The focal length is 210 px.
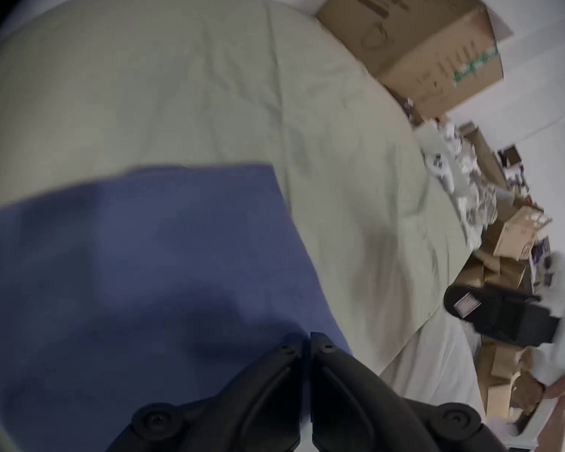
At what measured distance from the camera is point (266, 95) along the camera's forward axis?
8.50 inches

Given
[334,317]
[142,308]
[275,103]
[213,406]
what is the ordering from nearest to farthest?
[213,406], [142,308], [334,317], [275,103]

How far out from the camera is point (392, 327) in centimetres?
18.3

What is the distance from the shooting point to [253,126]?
18.7 cm

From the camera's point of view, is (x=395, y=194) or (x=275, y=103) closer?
(x=275, y=103)

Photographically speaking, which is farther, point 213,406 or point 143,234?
point 143,234

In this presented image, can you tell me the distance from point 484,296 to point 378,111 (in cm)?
40.3

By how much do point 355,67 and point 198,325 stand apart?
0.665 metres

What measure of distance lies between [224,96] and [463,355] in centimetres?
44.3

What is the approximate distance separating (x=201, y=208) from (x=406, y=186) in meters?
0.306

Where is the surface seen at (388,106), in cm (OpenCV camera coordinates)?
(26.0, -31.6, 44.6)

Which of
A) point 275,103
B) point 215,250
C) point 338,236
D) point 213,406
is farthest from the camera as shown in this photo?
point 275,103

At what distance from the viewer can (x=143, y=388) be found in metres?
0.080

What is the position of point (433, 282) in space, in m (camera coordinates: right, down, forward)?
(0.220, 0.078, 0.247)

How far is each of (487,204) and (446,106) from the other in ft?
1.657

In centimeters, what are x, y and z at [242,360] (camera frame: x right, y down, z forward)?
(-2.7, 8.4, 11.4)

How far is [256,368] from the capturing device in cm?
6.9

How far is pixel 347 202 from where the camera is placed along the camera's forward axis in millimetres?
209

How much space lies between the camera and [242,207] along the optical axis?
0.495ft

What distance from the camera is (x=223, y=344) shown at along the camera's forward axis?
0.115m

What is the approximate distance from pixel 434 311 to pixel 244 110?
35.3cm

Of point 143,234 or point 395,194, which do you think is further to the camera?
point 395,194

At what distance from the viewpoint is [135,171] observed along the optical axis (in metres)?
0.124
